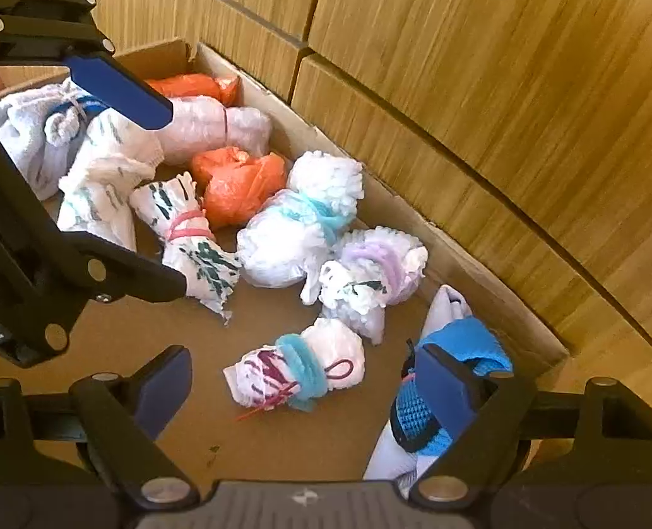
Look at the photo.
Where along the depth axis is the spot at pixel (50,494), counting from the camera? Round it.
about 2 in
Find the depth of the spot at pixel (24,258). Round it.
about 4 in
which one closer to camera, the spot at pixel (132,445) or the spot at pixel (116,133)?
the spot at pixel (132,445)
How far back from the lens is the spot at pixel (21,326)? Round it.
about 4 in
